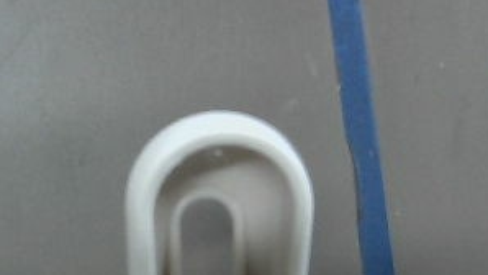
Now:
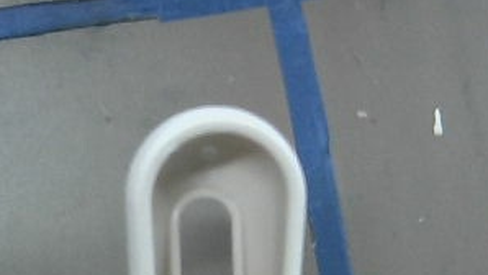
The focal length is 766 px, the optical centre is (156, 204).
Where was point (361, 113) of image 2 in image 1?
out of view
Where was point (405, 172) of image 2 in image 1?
[429, 19]
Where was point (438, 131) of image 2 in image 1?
out of view
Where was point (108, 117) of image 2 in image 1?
out of view
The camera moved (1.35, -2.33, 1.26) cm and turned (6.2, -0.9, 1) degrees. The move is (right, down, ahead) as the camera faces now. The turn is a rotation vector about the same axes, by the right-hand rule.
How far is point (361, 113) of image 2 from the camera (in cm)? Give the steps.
Same point in image 1: out of view, so can't triangulate
Estimated depth ≈ 22.6 cm
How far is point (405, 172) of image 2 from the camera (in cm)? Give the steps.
Same point in image 1: (429, 19)
Lens distortion: small
With the camera's turn undone = (429, 19) rotated by (-6.2, 0.9, -1) degrees = (434, 99)
Parallax in y = 99 - 172 = -73 px
Pixels from centre = 99 - 204 = -105 px
Depth = (focal length · move down - pixels from centre · move ahead) / parallax = (766 · (-2.33) - (-105) · 1.26) / (-73) = (-1784.78 - (-132.3)) / (-73) = -1652.48 / (-73) = 22.6 cm
